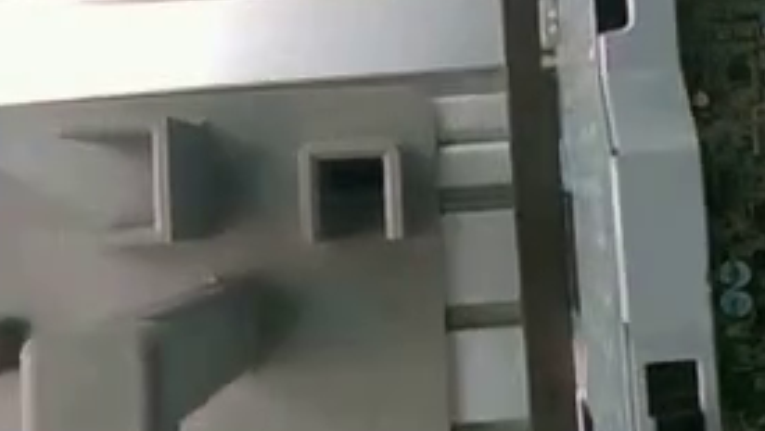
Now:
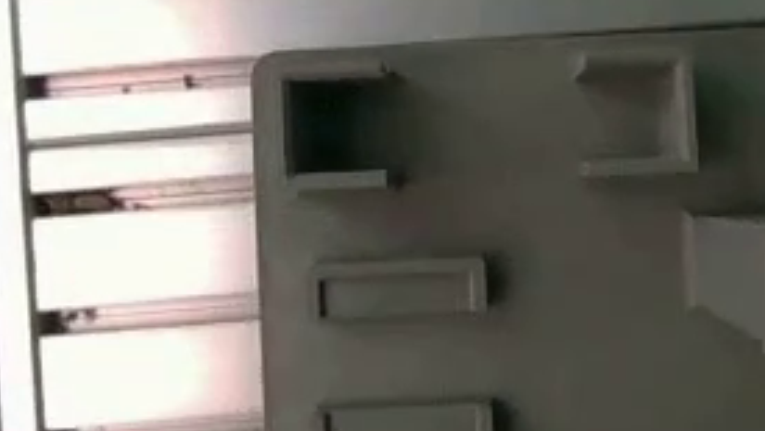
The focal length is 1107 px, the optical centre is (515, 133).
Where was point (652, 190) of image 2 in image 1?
[180, 254]
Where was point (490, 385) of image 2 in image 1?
out of view
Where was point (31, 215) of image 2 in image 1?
out of view
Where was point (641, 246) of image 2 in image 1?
hidden
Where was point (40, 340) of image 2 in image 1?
out of view
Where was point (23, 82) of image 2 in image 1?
out of view
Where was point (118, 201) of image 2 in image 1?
out of view
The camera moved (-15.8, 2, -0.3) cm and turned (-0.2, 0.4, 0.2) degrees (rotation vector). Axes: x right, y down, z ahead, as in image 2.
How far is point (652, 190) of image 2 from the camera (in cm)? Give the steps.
Match in image 1: (180, 254)
Lens distortion: small
Corrected for the turn = (180, 254) rotated by (0.2, -0.4, -0.2) degrees = (172, 252)
Disparity in x = 172 - 652 = -480 px
Pixels from centre = 172 - 515 = -343 px
Depth = (focal length · move right - pixels from centre · move ahead) / disparity = (1107 · (-15.8) - (-343) · (-0.3)) / (-480) = (-17490.6 - 102.9) / (-480) = -17593.5 / (-480) = 36.7 cm
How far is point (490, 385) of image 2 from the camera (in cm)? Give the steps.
Match in image 1: out of view, so can't triangulate
Estimated depth ≈ 36.2 cm
